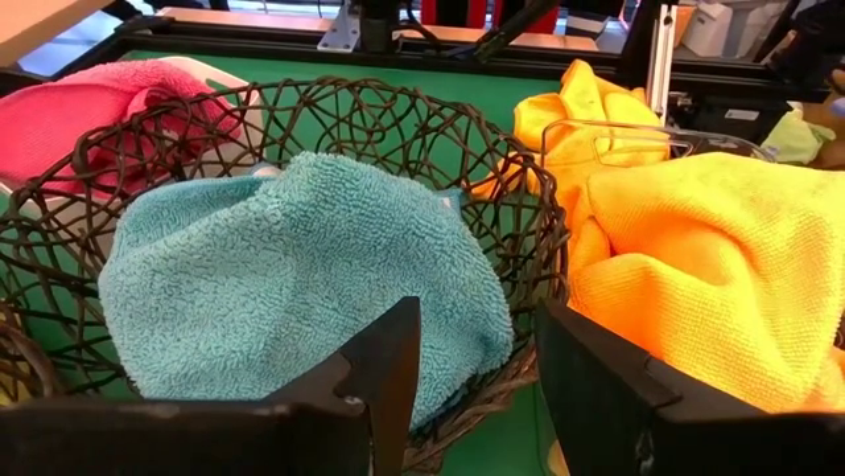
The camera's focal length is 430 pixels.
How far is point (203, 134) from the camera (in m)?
0.336
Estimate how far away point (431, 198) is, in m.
0.189
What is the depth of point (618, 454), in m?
0.064
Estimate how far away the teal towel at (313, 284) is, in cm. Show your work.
Actual size ≈ 17.9 cm
Opposite edges: (107, 262), (506, 305)
Apparent size = √((506 − 107)² + (305 − 262)²) = 401 px
Distance = focal length × actual size ÷ apparent size = 430 × 17.9 ÷ 401 = 19.2 cm
